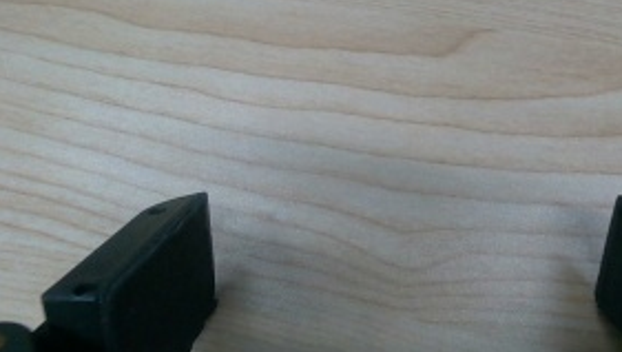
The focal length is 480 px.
Which sits in front relative to the camera, the spot at pixel 169,295 or the spot at pixel 381,304?
spot at pixel 169,295
Could you estimate how far the spot at pixel 510,140 is from the camera, in cm? Just the number.
11.6
I want to know how far the spot at pixel 434,299 is from the camera. I need it in cm. Just the number.
9.8
Depth to the spot at pixel 244,337, please. I need it in cm. Just the number.
9.8
What's the z-distance of the spot at pixel 556,160 from the camera, in cm? Just the number.
11.2
Give me the direct distance from the spot at pixel 244,337 to the spot at pixel 434,299. I need it in cm. Just the number.
4.0
Not the pixel distance, the real one: how far is the spot at pixel 381,304 from the spot at pixel 257,224, in cm? Just the number.
3.3
Say how far the spot at pixel 556,160 is from the spot at pixel 510,140. I need it in cm. Just the number.
1.2
